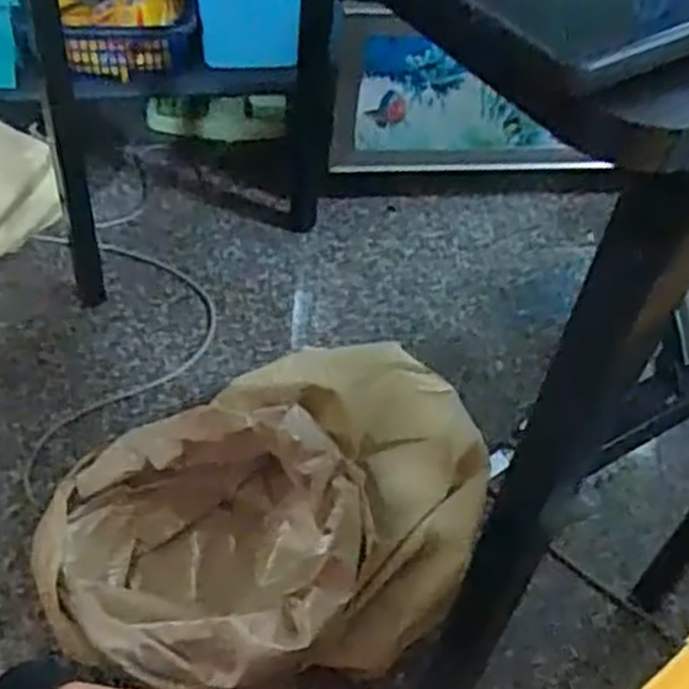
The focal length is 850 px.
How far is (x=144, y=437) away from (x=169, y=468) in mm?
50

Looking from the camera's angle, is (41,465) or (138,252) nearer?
(41,465)

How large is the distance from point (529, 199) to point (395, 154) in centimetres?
28.2

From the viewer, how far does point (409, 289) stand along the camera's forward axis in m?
1.289

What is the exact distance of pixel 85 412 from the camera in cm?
108.1

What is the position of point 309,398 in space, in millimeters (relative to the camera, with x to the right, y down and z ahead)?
(-40, 61, 963)

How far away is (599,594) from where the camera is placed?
976mm

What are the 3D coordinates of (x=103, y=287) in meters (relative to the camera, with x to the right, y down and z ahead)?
(-0.346, -0.081, 1.232)

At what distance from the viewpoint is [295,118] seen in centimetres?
143.4

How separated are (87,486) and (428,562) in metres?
0.381

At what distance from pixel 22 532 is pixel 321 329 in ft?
1.626

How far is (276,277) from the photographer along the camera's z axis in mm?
1290

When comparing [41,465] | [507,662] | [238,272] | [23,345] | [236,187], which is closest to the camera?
[507,662]

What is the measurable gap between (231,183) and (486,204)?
0.427 meters

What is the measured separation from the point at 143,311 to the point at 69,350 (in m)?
0.115

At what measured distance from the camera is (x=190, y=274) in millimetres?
1268

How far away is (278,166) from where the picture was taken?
4.710 feet

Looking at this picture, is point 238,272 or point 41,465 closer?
point 41,465

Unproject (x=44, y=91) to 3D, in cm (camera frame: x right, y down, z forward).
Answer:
(-44.6, -37.4, 129.3)

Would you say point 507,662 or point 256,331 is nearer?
point 507,662

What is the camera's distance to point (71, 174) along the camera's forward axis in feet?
4.211

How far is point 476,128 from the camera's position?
1.312 metres

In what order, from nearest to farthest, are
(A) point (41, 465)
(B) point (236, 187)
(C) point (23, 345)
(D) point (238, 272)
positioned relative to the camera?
(A) point (41, 465) → (C) point (23, 345) → (D) point (238, 272) → (B) point (236, 187)
